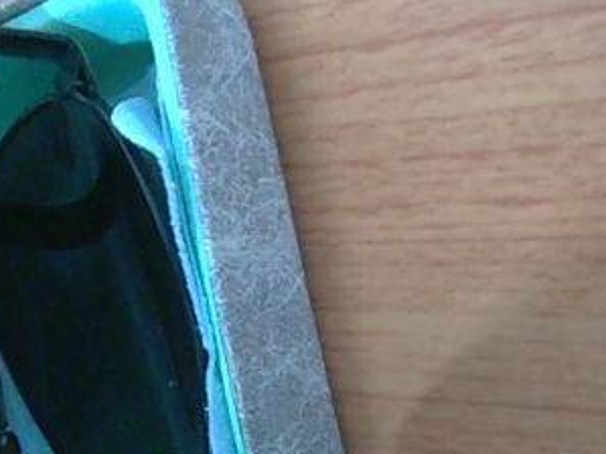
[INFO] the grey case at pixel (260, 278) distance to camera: 93 millimetres
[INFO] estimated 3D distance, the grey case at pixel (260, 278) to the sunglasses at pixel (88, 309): 22 millimetres
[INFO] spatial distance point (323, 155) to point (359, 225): 10 millimetres
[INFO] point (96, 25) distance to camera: 104 millimetres
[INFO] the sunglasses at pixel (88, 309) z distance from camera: 99 millimetres
